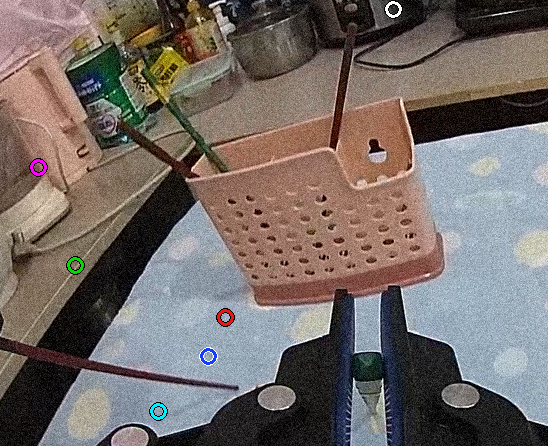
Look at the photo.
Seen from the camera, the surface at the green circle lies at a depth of 563mm.
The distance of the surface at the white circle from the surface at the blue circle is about 751mm.
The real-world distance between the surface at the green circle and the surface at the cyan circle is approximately 242mm.
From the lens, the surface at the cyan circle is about 403mm away.
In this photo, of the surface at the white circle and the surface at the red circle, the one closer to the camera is the surface at the red circle.
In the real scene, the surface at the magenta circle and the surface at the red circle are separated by 511mm, point to point.
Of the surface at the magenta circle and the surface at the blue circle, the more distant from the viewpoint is the surface at the magenta circle.
